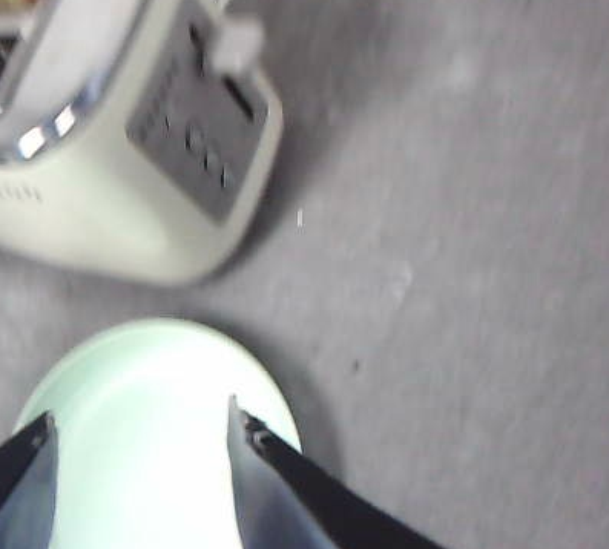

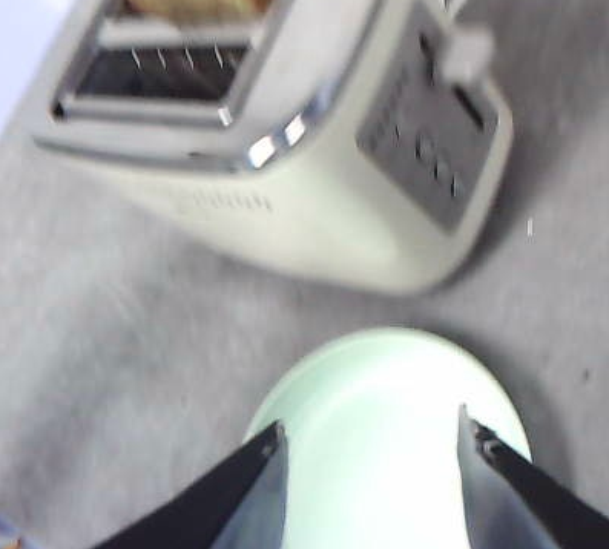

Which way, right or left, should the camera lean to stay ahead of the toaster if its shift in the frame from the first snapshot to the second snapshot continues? Right.
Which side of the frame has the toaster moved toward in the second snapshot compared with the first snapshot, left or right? Right.
